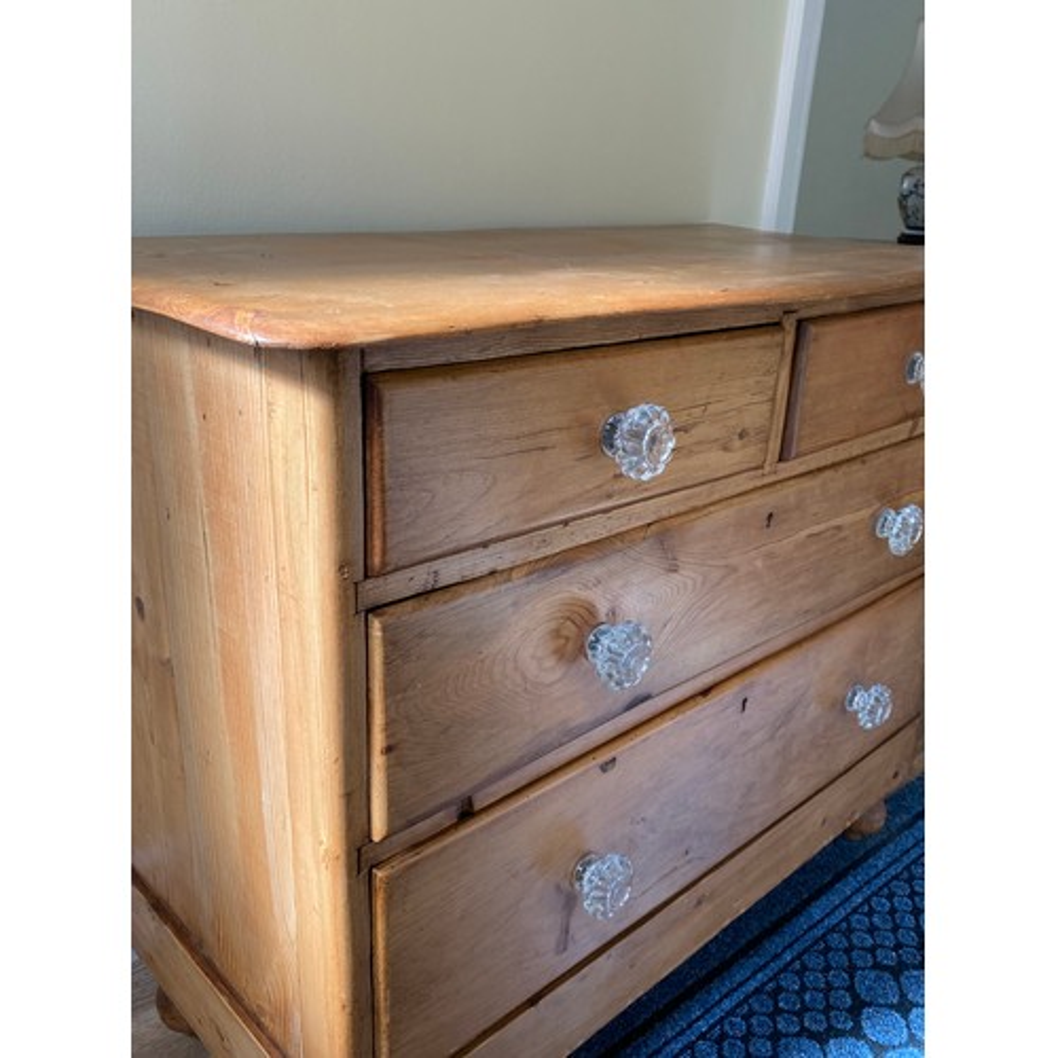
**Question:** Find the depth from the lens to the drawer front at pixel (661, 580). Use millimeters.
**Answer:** 1387 mm

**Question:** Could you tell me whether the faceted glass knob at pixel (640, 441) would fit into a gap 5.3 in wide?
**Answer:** yep

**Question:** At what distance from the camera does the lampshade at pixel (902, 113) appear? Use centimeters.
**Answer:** 197.8 cm

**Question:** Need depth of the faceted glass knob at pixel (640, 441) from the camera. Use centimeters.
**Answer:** 126.2 cm

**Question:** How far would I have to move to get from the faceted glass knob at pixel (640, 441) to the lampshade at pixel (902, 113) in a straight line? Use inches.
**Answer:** 37.1 in

